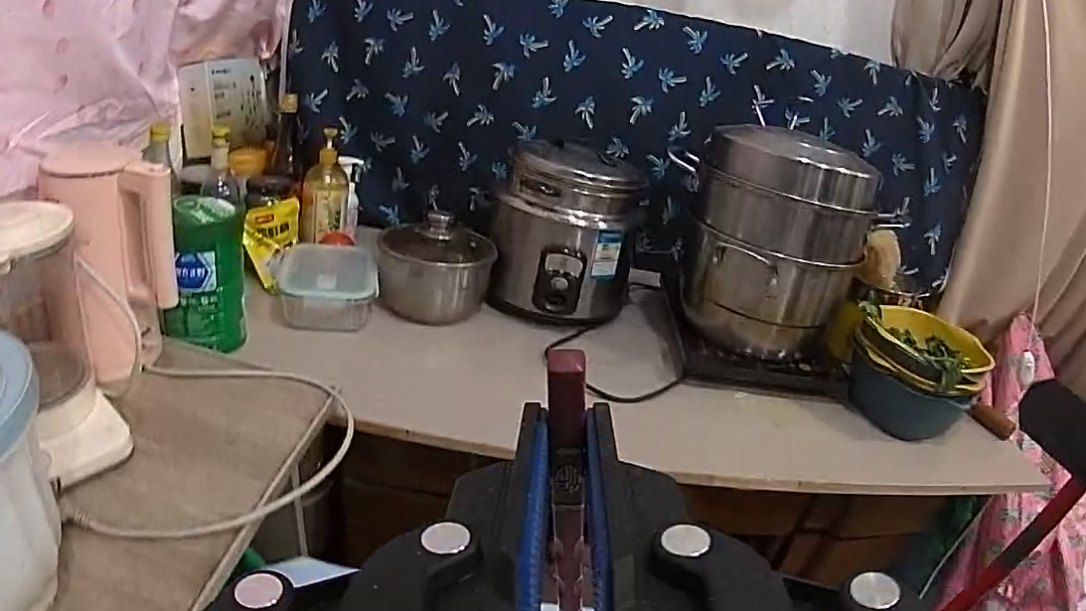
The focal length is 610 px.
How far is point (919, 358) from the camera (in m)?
0.75
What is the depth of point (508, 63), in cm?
110.3
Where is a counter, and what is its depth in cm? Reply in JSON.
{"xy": [466, 391], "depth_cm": 75.4}
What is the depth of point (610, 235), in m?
0.94
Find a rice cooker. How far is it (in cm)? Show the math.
Pixel: (565, 242)
Edges: (493, 224), (630, 247)
Size in the image = √((630 − 493)² + (247 − 224)²) = 139 px
Physical size ≈ 21.8 cm
Distance = focal length × physical size ÷ size in the image = 610 × 21.8 ÷ 139 = 95.7 cm
